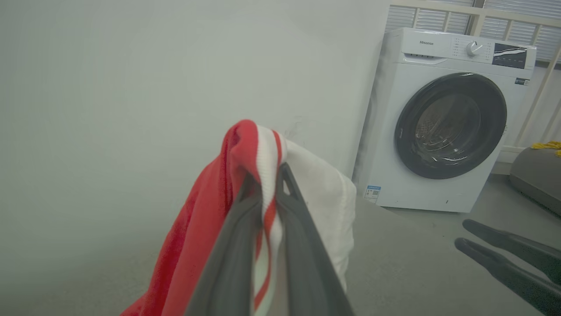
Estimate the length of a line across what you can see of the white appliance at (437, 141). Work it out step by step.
True span ≈ 82.1 cm
Endpoints: (422, 209), (463, 35)
Apparent span = sqrt((463 - 422)^2 + (209 - 35)^2) = 179 px
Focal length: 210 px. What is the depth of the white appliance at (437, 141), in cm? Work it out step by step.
Depth = focal length * true span / apparent span = 210 * 82.1 / 179 = 96.3 cm
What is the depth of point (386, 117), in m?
0.927
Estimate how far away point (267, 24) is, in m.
0.568
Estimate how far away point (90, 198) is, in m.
0.432
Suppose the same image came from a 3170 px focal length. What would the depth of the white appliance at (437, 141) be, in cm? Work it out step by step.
Depth = focal length * true span / apparent span = 3170 * 82.1 / 179 = 1453.9 cm
